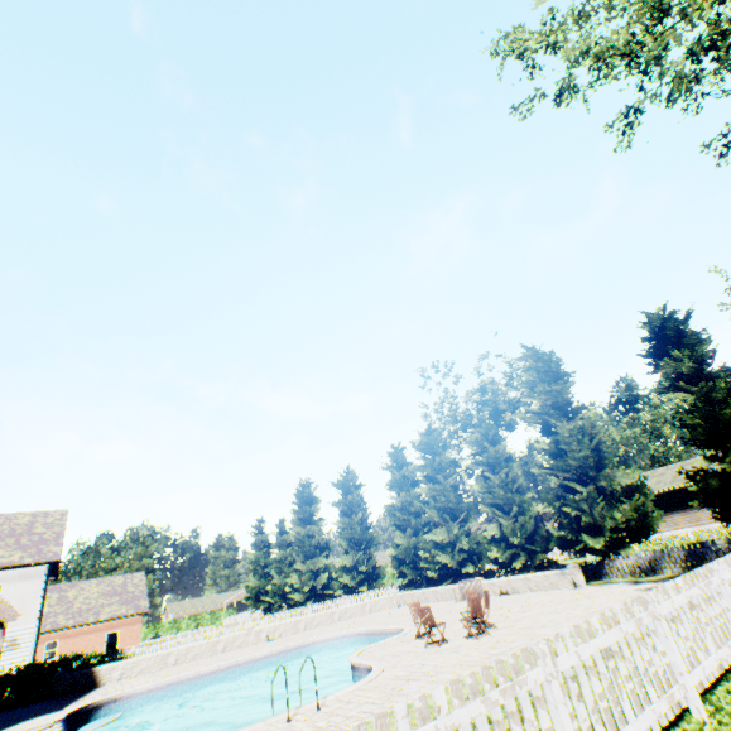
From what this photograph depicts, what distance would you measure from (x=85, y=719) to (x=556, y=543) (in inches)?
894

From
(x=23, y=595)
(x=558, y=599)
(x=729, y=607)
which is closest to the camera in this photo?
(x=729, y=607)

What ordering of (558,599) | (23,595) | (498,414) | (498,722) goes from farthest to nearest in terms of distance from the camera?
(498,414) → (23,595) → (558,599) → (498,722)

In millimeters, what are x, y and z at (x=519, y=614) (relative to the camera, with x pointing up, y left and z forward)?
(-9433, -5863, 15437)

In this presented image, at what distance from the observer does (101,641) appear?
4179 centimetres

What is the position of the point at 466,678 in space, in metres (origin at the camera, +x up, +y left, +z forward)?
(-2.88, -0.94, 3.77)

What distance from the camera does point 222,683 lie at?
18580 mm

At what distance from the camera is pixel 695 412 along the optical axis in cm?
1927

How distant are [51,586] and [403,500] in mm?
41416

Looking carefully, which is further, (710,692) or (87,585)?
(87,585)

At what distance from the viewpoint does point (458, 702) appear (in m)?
3.62

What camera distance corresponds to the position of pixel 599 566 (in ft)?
73.8

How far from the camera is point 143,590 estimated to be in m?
47.4

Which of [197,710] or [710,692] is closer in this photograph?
[710,692]

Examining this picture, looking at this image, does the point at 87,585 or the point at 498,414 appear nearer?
the point at 498,414

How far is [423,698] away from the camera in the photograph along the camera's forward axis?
3474 mm

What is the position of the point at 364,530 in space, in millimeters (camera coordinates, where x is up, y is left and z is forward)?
(-15185, 41, 37352)

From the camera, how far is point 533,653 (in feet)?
14.1

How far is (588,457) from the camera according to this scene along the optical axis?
74.3 feet

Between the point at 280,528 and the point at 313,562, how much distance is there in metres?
9.56

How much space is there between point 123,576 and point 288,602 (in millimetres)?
19983

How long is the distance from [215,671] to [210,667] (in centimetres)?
31

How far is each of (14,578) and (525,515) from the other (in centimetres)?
3262
